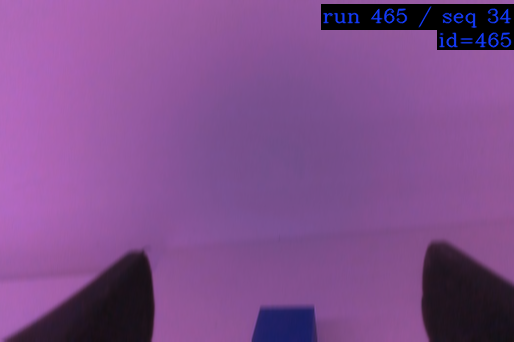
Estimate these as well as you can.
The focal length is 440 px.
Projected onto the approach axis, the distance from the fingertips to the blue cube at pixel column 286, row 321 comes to 21.2 cm.
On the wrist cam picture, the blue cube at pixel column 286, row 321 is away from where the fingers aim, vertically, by 19.3 cm down.
